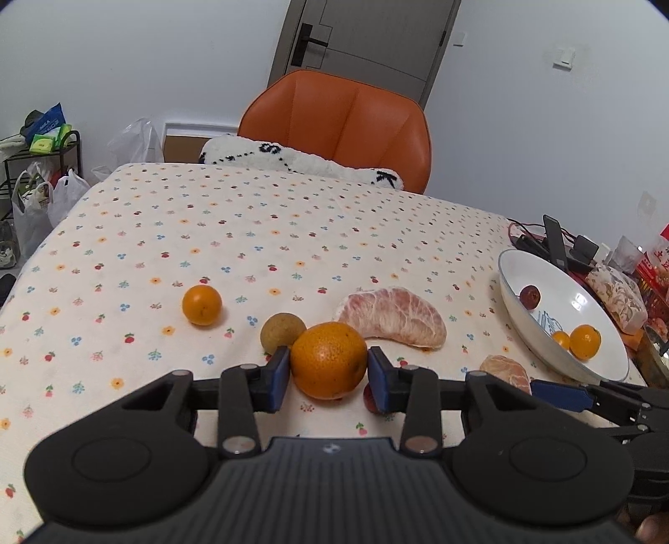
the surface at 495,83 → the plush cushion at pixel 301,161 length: 1111 millimeters
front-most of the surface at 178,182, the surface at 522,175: the surface at 178,182
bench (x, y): bench not found
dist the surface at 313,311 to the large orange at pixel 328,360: 82 millimeters
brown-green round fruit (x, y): 283,332
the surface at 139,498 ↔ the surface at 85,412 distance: 123 millimeters
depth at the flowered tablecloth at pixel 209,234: 264 millimeters
